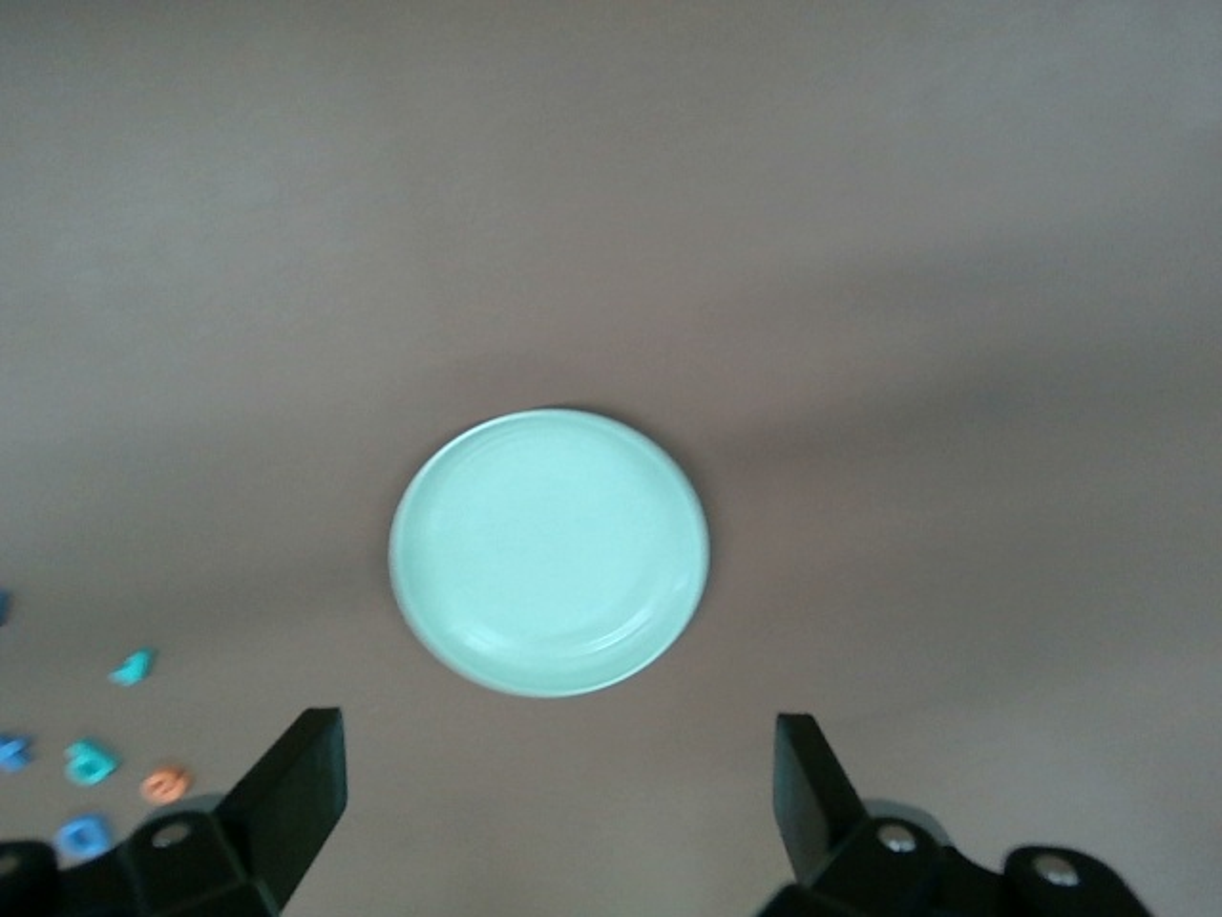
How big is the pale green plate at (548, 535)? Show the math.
Real span ≈ 20.0 cm
Opposite edges: (390, 553), (707, 553)
Span in the image = 707 - 390 = 317 px
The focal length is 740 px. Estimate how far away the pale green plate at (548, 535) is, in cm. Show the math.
Distance = focal length * real span / span in the image = 740 * 20.0 / 317 = 46.7 cm
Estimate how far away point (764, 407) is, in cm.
46.7
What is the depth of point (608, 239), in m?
0.433
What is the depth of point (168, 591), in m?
0.495
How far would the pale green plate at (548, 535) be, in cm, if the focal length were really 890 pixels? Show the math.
Distance = focal length * real span / span in the image = 890 * 20.0 / 317 = 56.2 cm
